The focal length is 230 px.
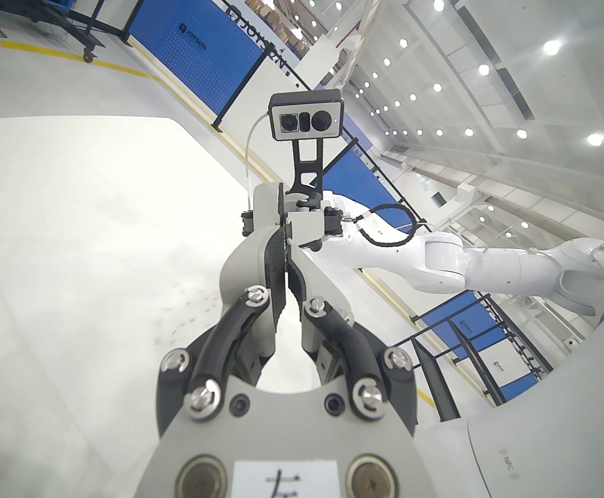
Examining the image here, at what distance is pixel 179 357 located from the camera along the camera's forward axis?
0.074m

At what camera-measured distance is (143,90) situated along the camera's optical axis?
2072mm

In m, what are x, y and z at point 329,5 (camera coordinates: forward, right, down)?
(4.550, 0.785, -5.349)

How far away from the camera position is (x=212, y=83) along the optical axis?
8.659 ft

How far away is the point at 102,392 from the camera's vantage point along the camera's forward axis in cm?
18.3

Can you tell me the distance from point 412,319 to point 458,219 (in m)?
3.539

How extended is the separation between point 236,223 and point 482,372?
1865 millimetres

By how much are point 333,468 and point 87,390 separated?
235mm

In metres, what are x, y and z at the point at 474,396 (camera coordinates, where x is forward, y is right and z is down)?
(3.512, 3.024, 2.459)

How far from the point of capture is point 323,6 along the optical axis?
181.73 inches

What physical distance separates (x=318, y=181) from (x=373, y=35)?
22.501ft

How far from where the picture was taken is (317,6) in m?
4.681

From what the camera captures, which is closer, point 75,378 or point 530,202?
point 75,378

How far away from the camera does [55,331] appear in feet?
0.597

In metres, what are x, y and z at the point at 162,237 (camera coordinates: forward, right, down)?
(0.334, -0.198, -0.018)

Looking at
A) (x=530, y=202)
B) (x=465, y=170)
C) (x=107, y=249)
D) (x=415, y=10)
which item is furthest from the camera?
(x=465, y=170)

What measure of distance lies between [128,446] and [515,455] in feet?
1.542

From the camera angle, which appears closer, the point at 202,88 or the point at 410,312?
the point at 202,88

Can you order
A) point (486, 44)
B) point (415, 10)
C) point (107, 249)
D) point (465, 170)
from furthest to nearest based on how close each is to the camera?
point (465, 170) → point (415, 10) → point (486, 44) → point (107, 249)

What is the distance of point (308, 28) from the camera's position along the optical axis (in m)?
5.005

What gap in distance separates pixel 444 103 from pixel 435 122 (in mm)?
697

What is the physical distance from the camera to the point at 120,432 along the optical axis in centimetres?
17.6

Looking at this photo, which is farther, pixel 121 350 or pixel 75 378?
pixel 121 350
